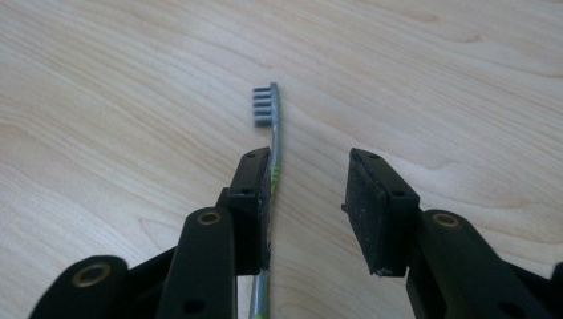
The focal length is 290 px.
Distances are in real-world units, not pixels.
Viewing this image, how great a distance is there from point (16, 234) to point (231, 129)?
0.467 feet

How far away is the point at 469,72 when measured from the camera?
0.664 feet

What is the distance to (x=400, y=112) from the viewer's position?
19.4 cm

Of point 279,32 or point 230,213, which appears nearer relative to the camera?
point 230,213

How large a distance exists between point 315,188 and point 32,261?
0.566ft

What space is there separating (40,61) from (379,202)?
0.24 metres

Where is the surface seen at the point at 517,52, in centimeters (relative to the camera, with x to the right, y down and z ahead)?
(17.0, -7.7, 20.7)

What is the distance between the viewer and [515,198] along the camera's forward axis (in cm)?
18.1

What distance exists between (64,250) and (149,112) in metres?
0.10

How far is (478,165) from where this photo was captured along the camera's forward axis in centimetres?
18.6

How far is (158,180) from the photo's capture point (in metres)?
0.18

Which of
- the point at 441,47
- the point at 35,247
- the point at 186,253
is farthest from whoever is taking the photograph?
the point at 441,47

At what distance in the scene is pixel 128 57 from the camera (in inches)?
7.95

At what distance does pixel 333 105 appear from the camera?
195mm

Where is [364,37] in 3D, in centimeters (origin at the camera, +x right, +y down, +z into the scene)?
(6.0, -8.8, 20.8)

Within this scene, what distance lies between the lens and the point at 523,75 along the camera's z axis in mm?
202

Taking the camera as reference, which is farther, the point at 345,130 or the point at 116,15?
the point at 116,15

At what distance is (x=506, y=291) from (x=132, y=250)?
0.18 m

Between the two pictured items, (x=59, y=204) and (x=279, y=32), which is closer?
(x=59, y=204)

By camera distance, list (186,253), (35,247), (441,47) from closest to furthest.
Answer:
(186,253) → (35,247) → (441,47)

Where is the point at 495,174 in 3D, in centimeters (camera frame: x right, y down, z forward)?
(13.8, 1.0, 18.4)

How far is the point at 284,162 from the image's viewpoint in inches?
7.27

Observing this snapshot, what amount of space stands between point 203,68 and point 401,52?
14.1cm
